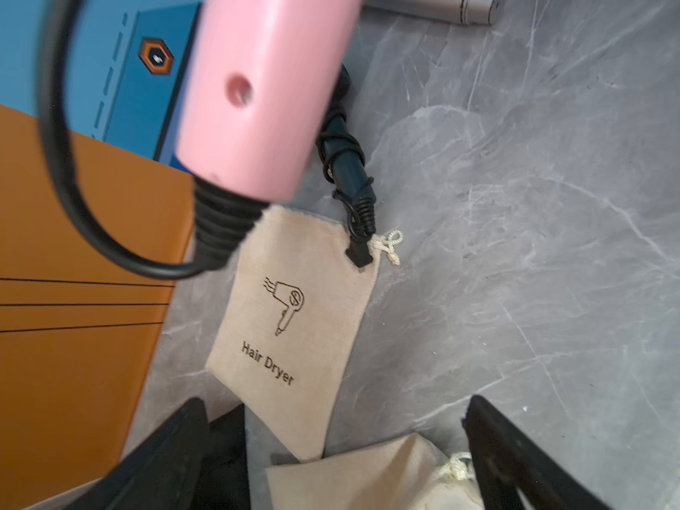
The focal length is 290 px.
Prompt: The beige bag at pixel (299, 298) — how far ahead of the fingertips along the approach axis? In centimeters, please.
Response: The along-axis distance from the fingertips to the beige bag at pixel (299, 298) works out to 21.8cm.

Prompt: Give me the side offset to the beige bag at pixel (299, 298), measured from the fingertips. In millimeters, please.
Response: The lateral move that lines the hand up with the beige bag at pixel (299, 298) is 45mm to the left.

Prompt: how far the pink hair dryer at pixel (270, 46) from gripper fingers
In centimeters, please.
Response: The gap from the gripper tips to the pink hair dryer at pixel (270, 46) is around 9.8cm.

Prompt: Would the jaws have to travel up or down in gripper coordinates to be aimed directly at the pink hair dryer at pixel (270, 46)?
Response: In the gripper frame, pointing straight at the pink hair dryer at pixel (270, 46) requires the gripper to move up.

